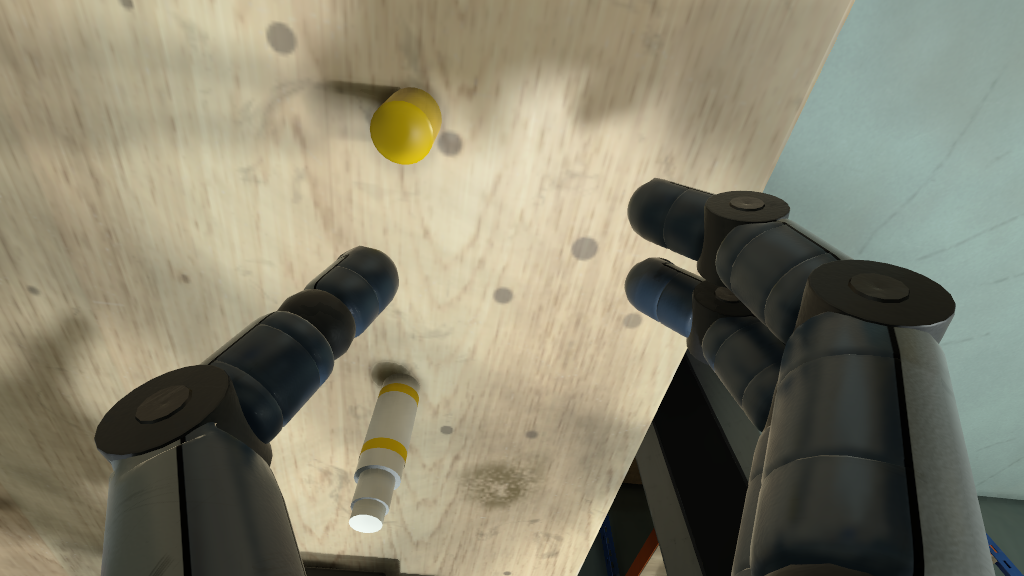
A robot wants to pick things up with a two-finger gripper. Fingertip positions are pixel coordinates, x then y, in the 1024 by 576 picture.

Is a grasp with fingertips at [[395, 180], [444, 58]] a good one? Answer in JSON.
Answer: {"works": true}

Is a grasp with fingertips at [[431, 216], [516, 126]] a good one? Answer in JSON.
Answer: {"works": false, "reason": "misses"}

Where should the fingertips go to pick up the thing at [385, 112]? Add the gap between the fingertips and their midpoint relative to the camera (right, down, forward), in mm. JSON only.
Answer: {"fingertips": [[364, 81], [454, 154]], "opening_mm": 47, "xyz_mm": [-44, -74, 201]}

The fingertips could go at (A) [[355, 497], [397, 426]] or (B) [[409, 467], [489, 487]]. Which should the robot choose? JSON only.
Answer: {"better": "A", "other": "finger_hits_object"}

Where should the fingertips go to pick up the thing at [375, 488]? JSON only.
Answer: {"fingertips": [[336, 457], [423, 473]]}

